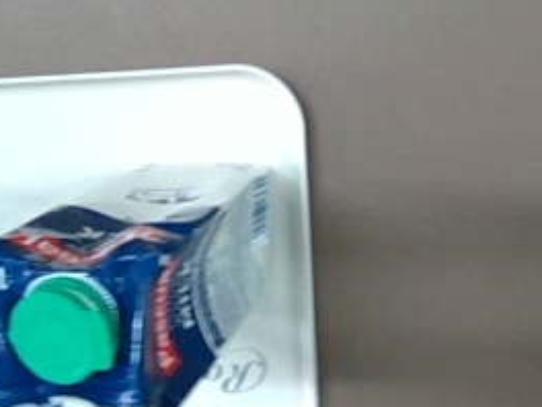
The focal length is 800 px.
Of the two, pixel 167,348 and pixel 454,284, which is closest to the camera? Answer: Pixel 167,348.
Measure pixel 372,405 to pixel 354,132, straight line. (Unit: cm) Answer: 15.2 centimeters.
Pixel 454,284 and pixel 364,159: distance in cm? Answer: 8.2 centimeters.
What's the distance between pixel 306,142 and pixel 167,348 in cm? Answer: 17.9 centimeters.
